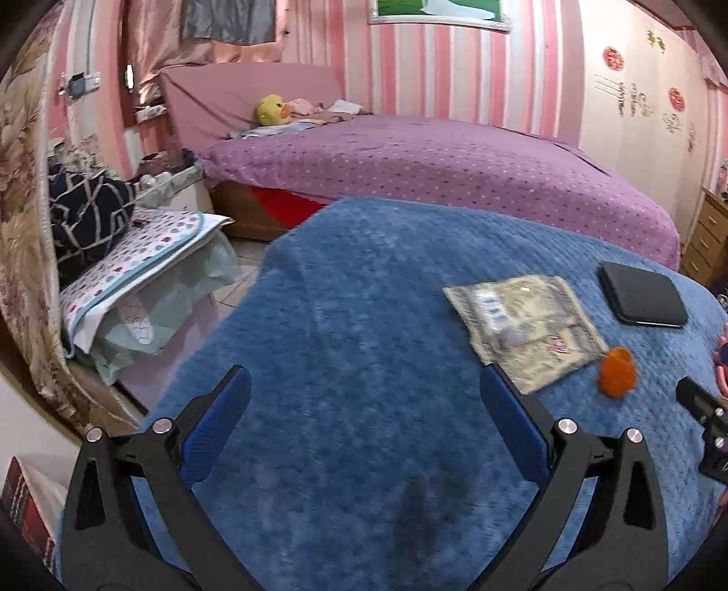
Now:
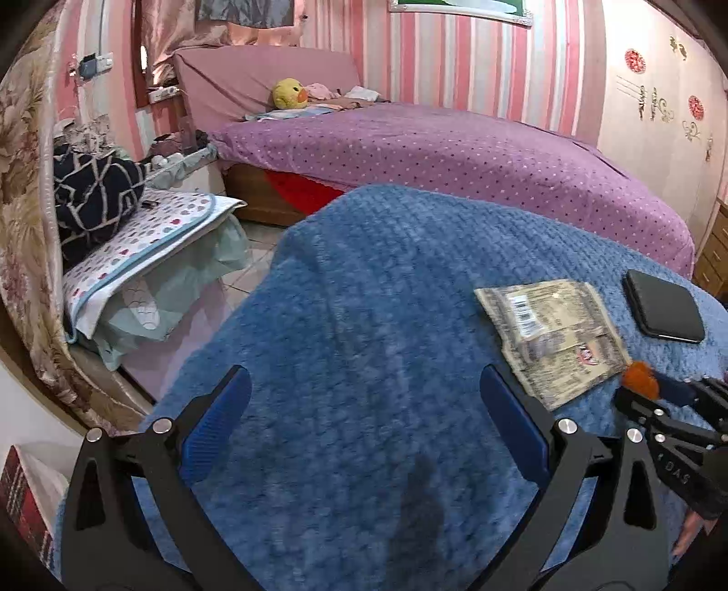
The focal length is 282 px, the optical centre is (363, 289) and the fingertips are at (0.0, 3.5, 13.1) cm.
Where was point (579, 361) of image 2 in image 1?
[551, 350]
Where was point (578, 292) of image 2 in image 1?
[548, 285]
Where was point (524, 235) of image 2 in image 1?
[496, 236]
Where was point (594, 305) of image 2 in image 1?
[566, 297]
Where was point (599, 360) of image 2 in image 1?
[573, 348]
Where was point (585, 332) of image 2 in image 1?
[556, 323]
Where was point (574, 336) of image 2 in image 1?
[545, 327]
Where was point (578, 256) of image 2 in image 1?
[551, 252]
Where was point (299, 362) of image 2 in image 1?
[282, 360]
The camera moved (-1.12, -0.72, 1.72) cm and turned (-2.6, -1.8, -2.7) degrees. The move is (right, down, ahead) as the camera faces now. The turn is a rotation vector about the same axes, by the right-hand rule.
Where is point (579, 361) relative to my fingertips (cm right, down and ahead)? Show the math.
Same point in image 1: (551, 350)
Lens distortion: too large to triangulate
Depth ≈ 14.9 cm
Right of the camera ≈ 15.0 cm
Down from the camera ≈ 5.1 cm
From the fingertips = (right, down, depth) − fingertips = (15.0, 5.1, 14.9) − (0.0, 3.5, 13.1) = (15.0, 1.6, 1.8) cm
Between the fingers? no
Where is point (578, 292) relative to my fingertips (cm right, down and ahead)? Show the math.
Same point in image 1: (548, 285)
Lens distortion: too large to triangulate
Depth ≈ 18.7 cm
Right of the camera ≈ 18.1 cm
Down from the camera ≈ 0.2 cm
From the fingertips = (right, down, depth) − fingertips = (18.1, 0.2, 18.7) − (0.0, 3.5, 13.1) = (18.1, -3.3, 5.6) cm
Between the fingers? no
